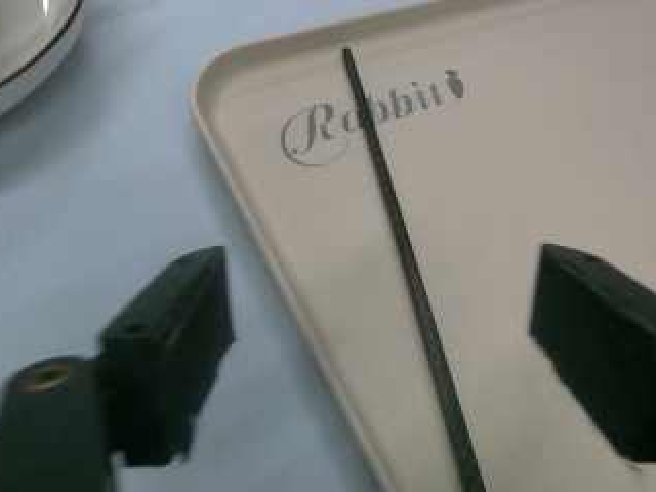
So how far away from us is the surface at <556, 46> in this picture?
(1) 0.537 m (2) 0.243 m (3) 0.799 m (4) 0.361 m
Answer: 2
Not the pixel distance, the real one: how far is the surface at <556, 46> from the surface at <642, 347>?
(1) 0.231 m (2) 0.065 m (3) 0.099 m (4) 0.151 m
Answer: 1
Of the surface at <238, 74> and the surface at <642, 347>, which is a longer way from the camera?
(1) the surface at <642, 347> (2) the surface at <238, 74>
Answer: 2
